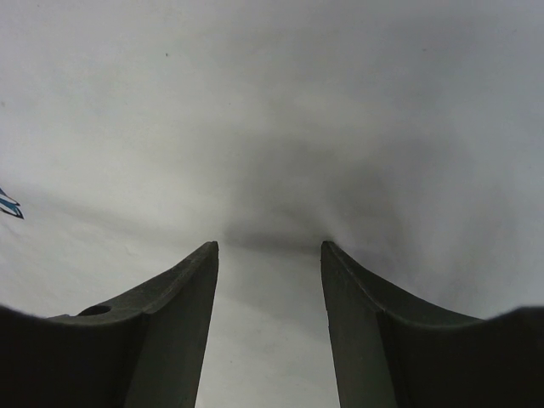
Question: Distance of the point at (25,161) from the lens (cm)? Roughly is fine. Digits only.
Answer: 20

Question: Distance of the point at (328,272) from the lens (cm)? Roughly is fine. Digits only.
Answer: 13

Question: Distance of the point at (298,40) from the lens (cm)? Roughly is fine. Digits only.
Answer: 12

